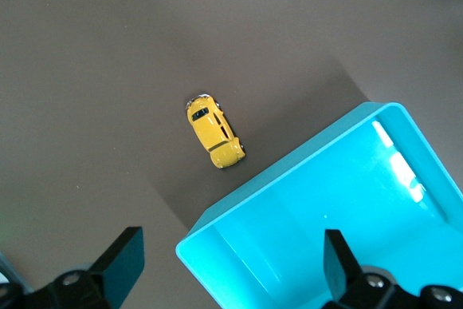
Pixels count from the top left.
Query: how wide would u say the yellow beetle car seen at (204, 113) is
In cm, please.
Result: 4 cm, roughly.
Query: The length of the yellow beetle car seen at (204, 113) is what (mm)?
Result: around 108 mm
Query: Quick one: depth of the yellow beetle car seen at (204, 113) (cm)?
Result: Maybe 42 cm.
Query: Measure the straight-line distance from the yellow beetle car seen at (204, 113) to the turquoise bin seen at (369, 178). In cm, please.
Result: About 25 cm.
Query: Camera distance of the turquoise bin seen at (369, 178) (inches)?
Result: That's 17 in.
